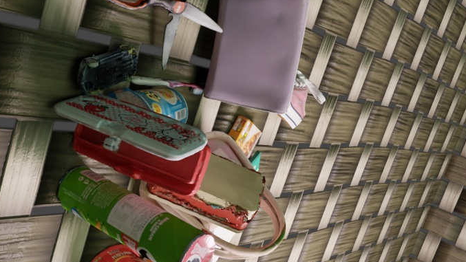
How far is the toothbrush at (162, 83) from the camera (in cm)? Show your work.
Opposite edges: (130, 78), (203, 90)
Physical size across the line of sight ~ 11.6 cm
Size in the image = sqrt((203 - 130)**2 + (90 - 78)**2) = 74 px
Focal length ~ 630 px
Distance from the camera = focal length * physical size / size in the image = 630 * 11.6 / 74 = 98.8 cm
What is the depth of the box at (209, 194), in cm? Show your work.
Opposite edges: (148, 184), (245, 228)
Physical size across the line of sight ~ 16.2 cm
Size in the image = sqrt((245 - 148)**2 + (228 - 184)**2) = 107 px
Distance from the camera = focal length * physical size / size in the image = 630 * 16.2 / 107 = 95.4 cm
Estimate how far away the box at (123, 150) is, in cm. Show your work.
Opposite edges: (54, 107), (209, 161)
Physical size across the line of sight ~ 21.0 cm
Size in the image = sqrt((209 - 54)**2 + (161 - 107)**2) = 164 px
Distance from the camera = focal length * physical size / size in the image = 630 * 21.0 / 164 = 80.7 cm
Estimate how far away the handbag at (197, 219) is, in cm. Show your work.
Opposite edges: (205, 133), (284, 237)
Physical size across the line of sight ~ 21.4 cm
Size in the image = sqrt((284 - 205)**2 + (237 - 133)**2) = 131 px
Distance from the camera = focal length * physical size / size in the image = 630 * 21.4 / 131 = 102.9 cm
